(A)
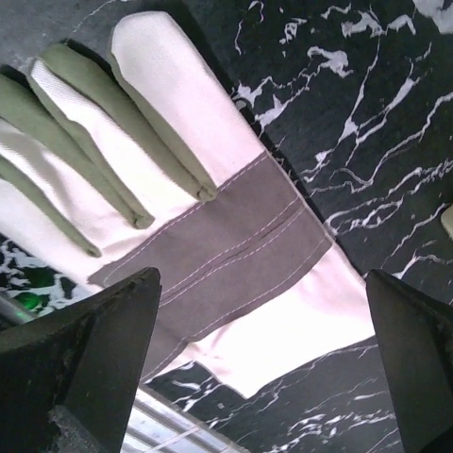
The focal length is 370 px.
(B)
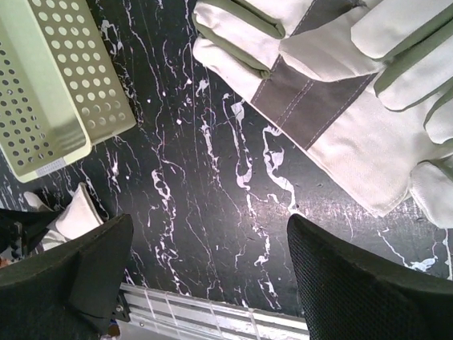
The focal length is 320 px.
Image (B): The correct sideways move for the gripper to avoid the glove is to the left.
